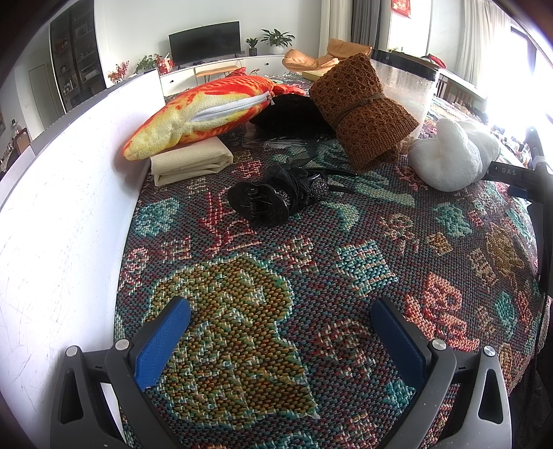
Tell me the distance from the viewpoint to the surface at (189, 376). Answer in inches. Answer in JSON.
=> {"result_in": 3.3}
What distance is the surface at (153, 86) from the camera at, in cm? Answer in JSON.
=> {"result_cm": 18.6}
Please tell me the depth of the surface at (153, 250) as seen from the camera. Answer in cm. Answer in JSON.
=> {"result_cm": 13.1}
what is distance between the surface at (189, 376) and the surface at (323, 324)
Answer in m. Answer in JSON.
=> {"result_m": 0.076}
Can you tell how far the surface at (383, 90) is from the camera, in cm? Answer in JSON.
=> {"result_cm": 16.6}
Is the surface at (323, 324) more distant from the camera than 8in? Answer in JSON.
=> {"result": false}
